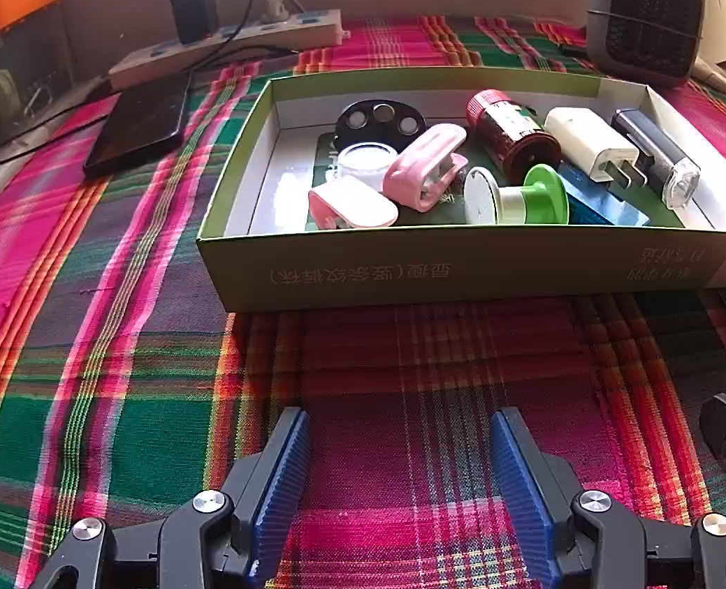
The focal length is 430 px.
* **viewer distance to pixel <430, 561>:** 9.8 centimeters.
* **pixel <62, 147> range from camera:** 29.8 centimeters.
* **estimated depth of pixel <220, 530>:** 7.1 centimeters.
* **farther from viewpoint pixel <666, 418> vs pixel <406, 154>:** Pixel <406, 154>.
